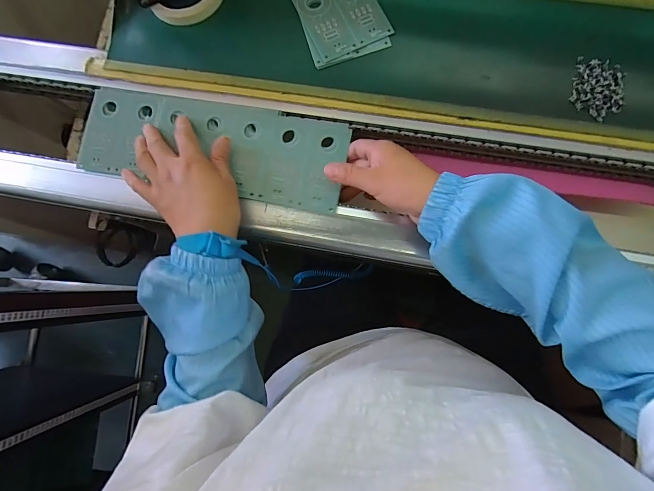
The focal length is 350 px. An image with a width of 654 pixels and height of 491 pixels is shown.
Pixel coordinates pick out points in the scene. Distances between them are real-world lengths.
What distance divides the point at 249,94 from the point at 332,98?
100 millimetres

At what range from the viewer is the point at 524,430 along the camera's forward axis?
252 millimetres

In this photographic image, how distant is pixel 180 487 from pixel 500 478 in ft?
0.675

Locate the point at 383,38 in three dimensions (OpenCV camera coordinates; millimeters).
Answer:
(68, -247, 416)

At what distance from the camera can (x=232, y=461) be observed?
0.243m

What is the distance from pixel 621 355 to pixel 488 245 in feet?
0.423

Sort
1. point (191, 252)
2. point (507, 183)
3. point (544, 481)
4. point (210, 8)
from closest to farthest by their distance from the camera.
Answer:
point (544, 481) < point (507, 183) < point (191, 252) < point (210, 8)

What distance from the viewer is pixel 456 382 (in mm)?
328

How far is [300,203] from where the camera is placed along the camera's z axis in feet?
1.286

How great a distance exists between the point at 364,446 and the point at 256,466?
72 millimetres

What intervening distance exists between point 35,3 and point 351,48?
0.673 metres

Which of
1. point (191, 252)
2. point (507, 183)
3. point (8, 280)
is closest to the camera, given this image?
point (507, 183)

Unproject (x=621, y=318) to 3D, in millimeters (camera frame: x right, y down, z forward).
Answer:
(223, 55, 264)

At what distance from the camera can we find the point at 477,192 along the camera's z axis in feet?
0.951

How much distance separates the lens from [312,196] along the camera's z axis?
391mm

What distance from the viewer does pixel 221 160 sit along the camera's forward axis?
1.241 feet

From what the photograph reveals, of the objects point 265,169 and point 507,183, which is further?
point 265,169

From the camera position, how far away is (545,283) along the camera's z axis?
0.282 meters

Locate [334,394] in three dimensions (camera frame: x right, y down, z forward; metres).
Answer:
(0.006, 0.120, 0.289)

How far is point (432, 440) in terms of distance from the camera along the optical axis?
0.250 metres

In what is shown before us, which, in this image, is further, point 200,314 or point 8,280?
point 8,280

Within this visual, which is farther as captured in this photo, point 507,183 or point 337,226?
point 337,226

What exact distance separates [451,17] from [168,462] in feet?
1.742
